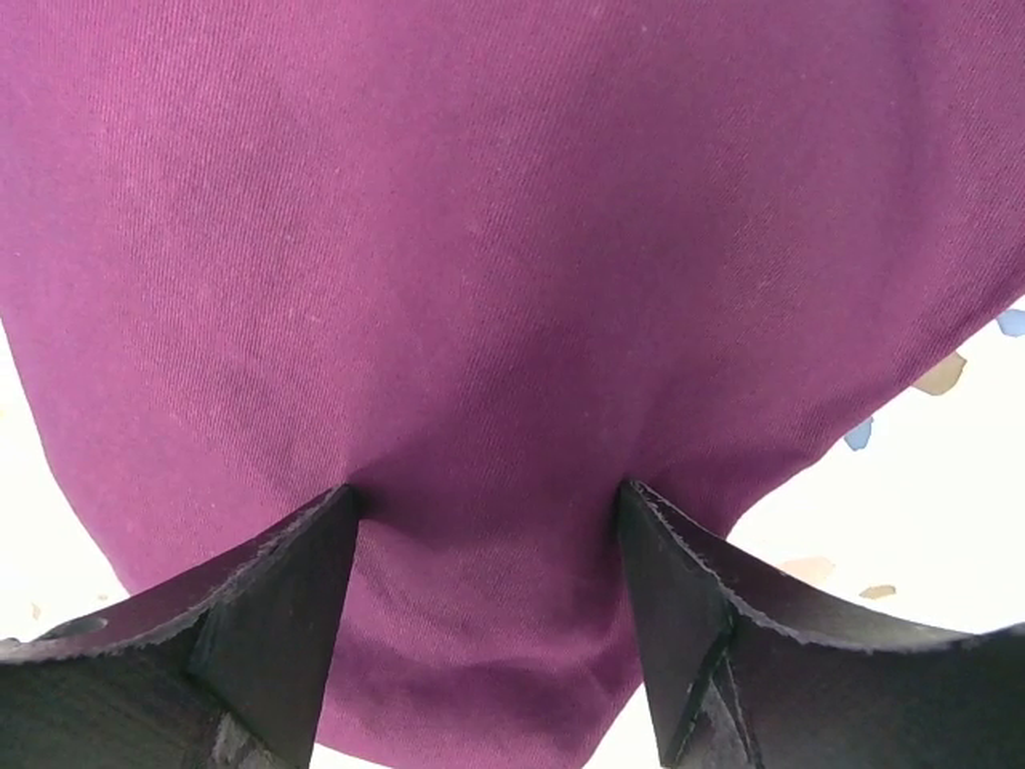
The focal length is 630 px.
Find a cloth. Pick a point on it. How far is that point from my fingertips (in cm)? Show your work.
Where the fingertips would meet: pixel (488, 493), depth ≈ 14.8 cm
Cloth: pixel (482, 263), depth ≈ 11.9 cm
Forward = object depth − fingertip depth = 11.9 − 14.8 = -2.9 cm
Right of the fingertips ≈ 0.1 cm
Down from the fingertips ≈ -4.8 cm
Total distance = √(forward² + right² + down²) = √((-2.9)² + 0.1² + (-4.8)²) = 5.6 cm
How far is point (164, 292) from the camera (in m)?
0.13
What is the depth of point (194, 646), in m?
0.07
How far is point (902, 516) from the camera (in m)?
0.17
